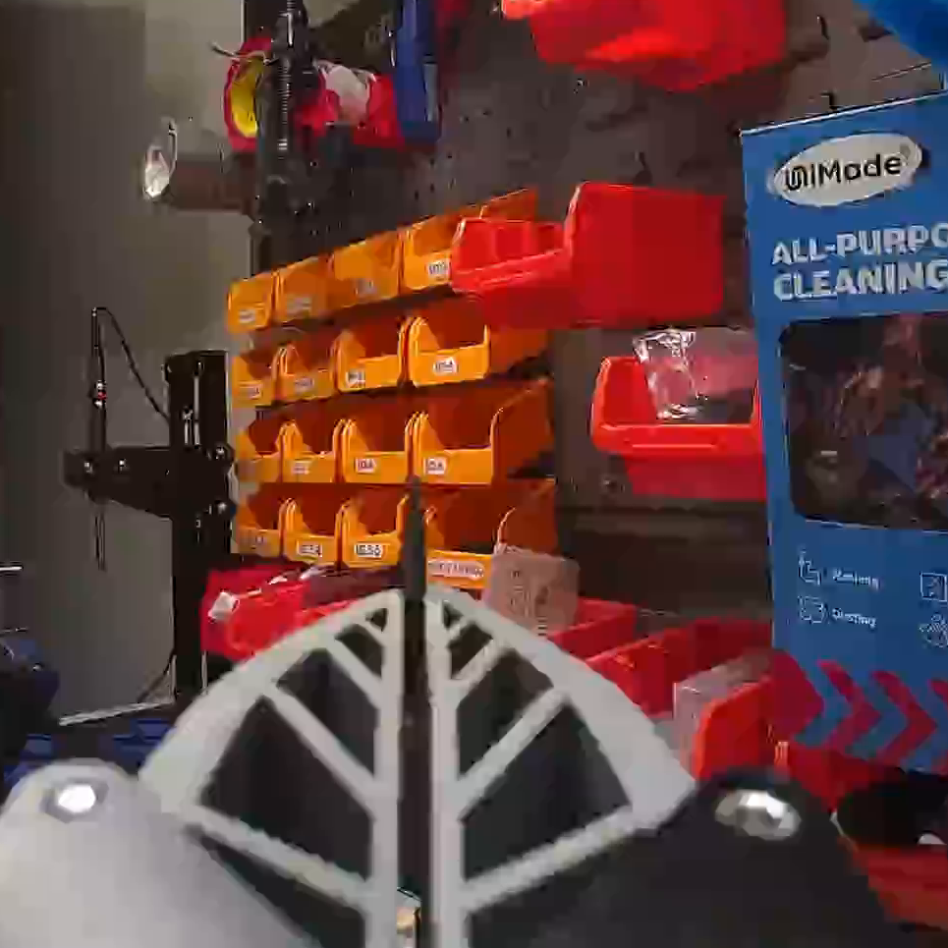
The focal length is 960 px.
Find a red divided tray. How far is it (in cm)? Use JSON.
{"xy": [633, 258], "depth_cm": 55.2}
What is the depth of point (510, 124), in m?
0.782
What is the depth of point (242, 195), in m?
0.982
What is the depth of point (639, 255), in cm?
55.5
